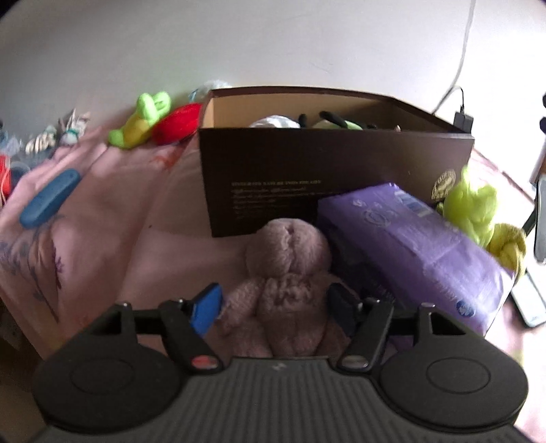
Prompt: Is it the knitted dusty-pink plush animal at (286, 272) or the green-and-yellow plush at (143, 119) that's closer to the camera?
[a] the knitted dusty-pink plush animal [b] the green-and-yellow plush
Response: [a]

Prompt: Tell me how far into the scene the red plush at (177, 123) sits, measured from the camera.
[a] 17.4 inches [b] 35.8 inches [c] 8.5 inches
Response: [a]

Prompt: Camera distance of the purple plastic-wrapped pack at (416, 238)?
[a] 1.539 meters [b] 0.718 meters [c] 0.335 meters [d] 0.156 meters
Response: [d]

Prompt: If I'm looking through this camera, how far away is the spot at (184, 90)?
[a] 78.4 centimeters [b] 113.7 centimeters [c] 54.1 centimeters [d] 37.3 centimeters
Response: [c]

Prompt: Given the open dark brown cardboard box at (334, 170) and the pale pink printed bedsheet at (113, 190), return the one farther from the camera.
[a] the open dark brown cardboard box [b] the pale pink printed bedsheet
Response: [b]

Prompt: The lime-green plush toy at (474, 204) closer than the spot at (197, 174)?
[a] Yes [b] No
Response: [a]

